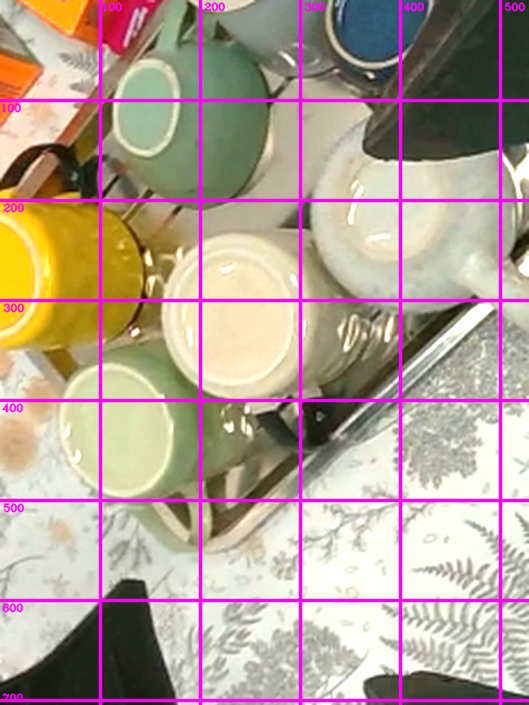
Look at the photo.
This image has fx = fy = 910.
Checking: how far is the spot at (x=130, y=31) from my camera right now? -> Around 21.7 inches.
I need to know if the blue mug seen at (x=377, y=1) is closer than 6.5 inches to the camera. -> No.
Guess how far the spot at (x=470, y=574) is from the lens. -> 19.5 inches.
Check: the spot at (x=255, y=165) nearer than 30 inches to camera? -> Yes.
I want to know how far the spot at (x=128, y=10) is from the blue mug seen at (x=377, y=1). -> About 7.8 inches apart.
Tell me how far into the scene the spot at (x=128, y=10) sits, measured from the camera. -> It's roughly 21.7 inches from the lens.
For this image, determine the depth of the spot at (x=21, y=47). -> It's roughly 22.7 inches from the lens.
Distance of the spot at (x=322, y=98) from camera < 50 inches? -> Yes.
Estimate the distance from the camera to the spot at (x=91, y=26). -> Approximately 21.2 inches.
